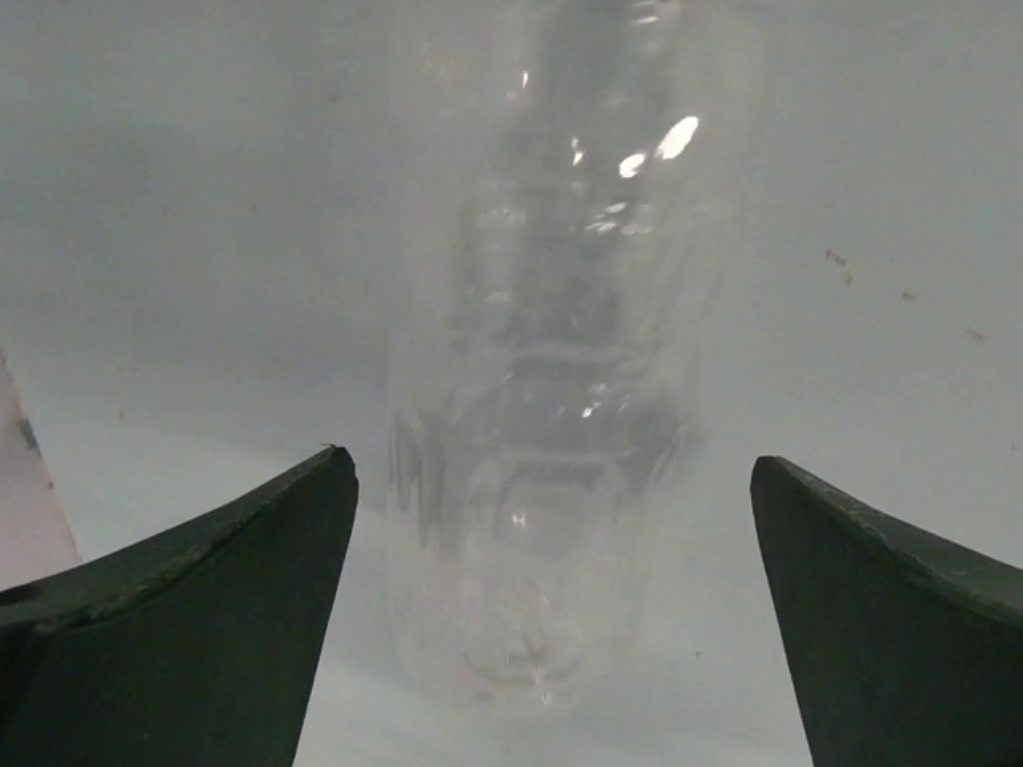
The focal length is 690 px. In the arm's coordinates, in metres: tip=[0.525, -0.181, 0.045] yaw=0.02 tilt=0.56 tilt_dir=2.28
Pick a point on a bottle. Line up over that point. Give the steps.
Bottle: pixel (561, 91)
Going straight down, the gripper lands at: (597, 400)
Offset right in the image ~ -0.010 m
Offset up in the image ~ 0.073 m
Image right, in the arm's axes = (cos(yaw), sin(yaw)) = (cos(0.02), sin(0.02)) = (1.000, 0.020)
Image up, in the arm's axes = (-sin(yaw), cos(yaw)) = (-0.020, 1.000)
Move = offset right * image right + offset up * image up = -0.010 * (1.000, 0.020) + 0.073 * (-0.020, 1.000) = (-0.011, 0.073) m
New position = tip + move = (0.525, -0.181) + (-0.011, 0.073) = (0.514, -0.108) m
Distance to move = sqrt((-0.011)**2 + 0.073**2) = 0.074 m
Lined up before the move (within 0.02 m)? 0.074 >= 0.02, so no
